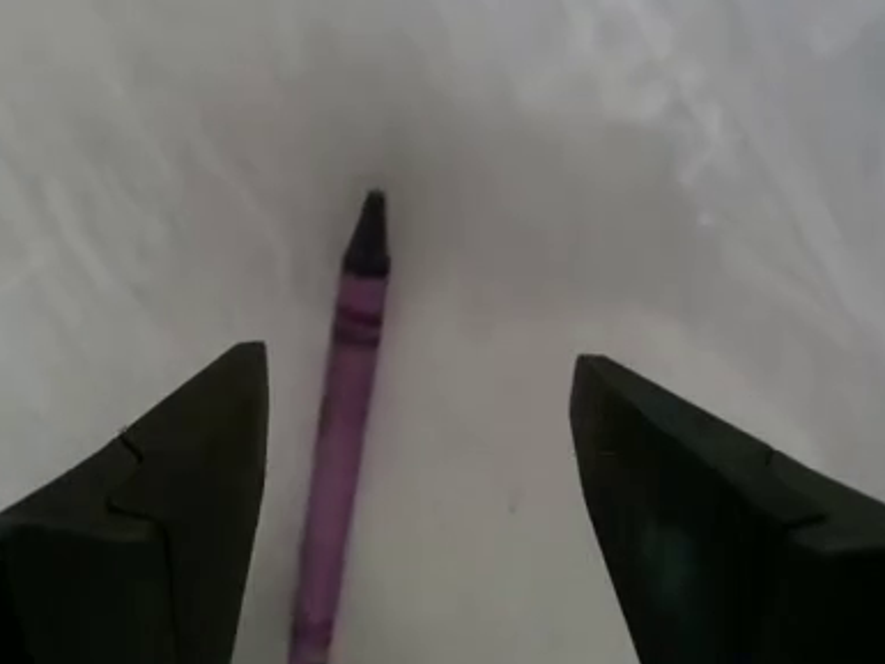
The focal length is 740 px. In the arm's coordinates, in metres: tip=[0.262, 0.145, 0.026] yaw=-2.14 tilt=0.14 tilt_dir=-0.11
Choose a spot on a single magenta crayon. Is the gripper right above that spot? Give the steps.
Single magenta crayon: at (343, 396)
Where the gripper would land: (425, 346)
Error right in the picture ≈ -0.013 m
Error up in the picture ≈ -0.009 m
Picture right, in the arm's axes = (cos(yaw), sin(yaw)) = (cos(-2.14), sin(-2.14)) = (-0.539, -0.842)
Picture up, in the arm's axes = (-sin(yaw), cos(yaw)) = (0.842, -0.539)
Move = error right × picture right + error up × picture up = -0.013 × (-0.539, -0.842) + (-0.009) × (0.842, -0.539) = (-0.001, 0.016) m
New position = tip + move = (0.262, 0.145) + (-0.001, 0.016) = (0.261, 0.161) m
Distance to move = √((-0.001)² + 0.016²) = 0.016 m
Lined up (within 0.02 m)? 0.016 < 0.02, so yes
